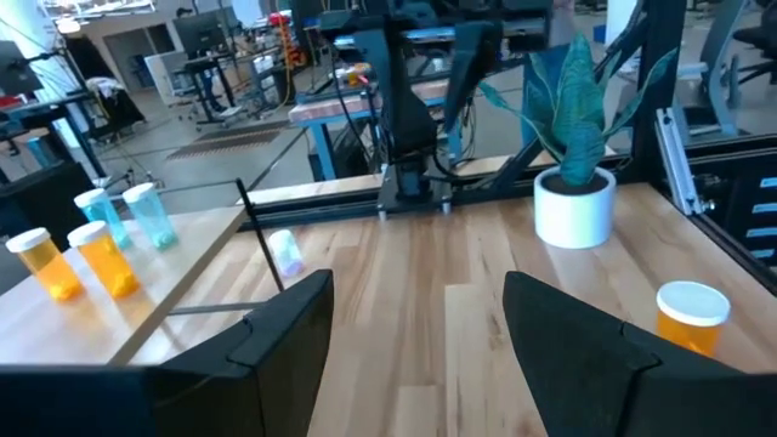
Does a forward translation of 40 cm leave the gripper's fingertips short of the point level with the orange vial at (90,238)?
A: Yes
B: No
B
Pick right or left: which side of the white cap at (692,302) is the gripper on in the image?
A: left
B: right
A
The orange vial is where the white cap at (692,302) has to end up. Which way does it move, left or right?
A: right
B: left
B
